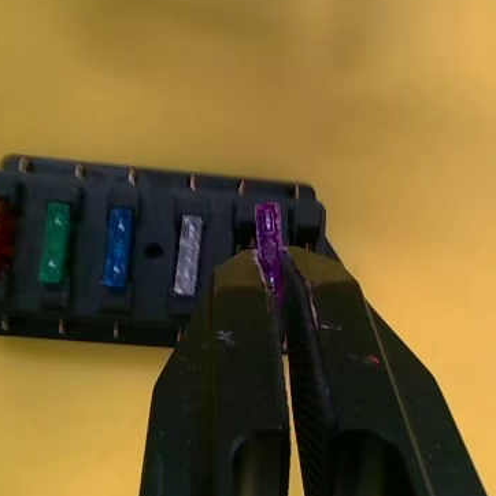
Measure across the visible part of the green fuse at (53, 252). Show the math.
True span ≈ 1.9 cm
Opposite edges: (50, 282), (60, 203)
Apparent span = √((60 - 50)² + (282 - 203)²) = 80 px
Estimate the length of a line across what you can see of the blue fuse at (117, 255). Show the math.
True span ≈ 2.0 cm
Opposite edges: (113, 288), (123, 207)
Apparent span = √((123 - 113)² + (288 - 207)²) = 82 px
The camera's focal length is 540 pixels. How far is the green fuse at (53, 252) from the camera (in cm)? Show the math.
Distance from the camera = focal length × true span / apparent span = 540 × 1.9 / 80 = 12.8 cm
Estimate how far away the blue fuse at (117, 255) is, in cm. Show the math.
Distance from the camera = focal length × true span / apparent span = 540 × 2.0 / 82 = 13.2 cm
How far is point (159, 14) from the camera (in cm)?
15.6
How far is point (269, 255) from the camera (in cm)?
9.6
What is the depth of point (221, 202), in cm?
13.4
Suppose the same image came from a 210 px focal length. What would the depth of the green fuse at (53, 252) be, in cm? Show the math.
Distance from the camera = focal length × true span / apparent span = 210 × 1.9 / 80 = 5.0 cm
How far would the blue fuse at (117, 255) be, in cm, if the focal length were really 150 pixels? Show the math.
Distance from the camera = focal length × true span / apparent span = 150 × 2.0 / 82 = 3.7 cm
